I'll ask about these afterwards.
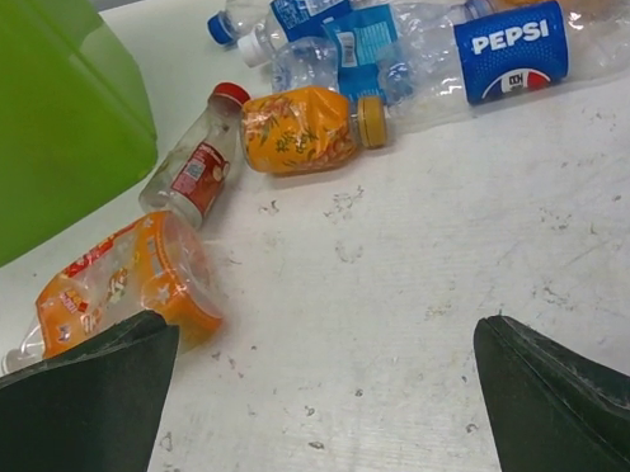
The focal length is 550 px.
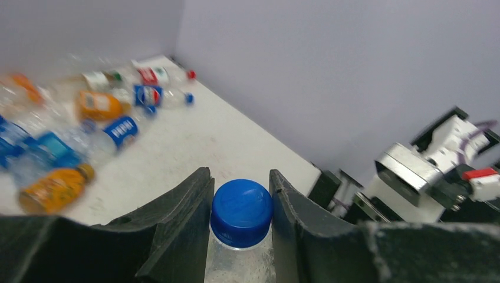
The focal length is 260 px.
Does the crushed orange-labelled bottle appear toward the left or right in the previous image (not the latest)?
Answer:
left
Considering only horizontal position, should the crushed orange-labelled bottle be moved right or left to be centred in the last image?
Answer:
right
